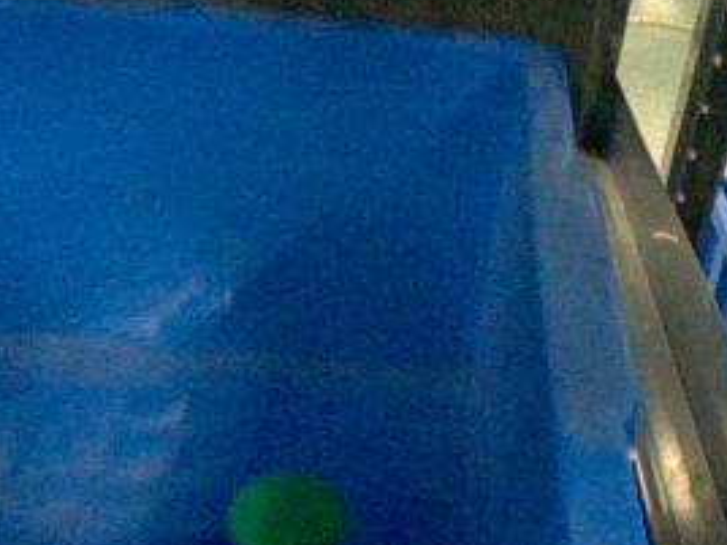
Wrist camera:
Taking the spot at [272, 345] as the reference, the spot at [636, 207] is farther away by 0.19 m.
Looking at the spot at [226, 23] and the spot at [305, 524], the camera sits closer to the spot at [305, 524].
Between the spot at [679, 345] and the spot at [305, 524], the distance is 0.29 m.
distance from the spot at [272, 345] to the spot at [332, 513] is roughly 0.19 m
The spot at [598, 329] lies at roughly 0.28 m from the camera.
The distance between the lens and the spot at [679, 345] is 0.56 m.
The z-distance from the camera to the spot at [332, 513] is 0.35 m.
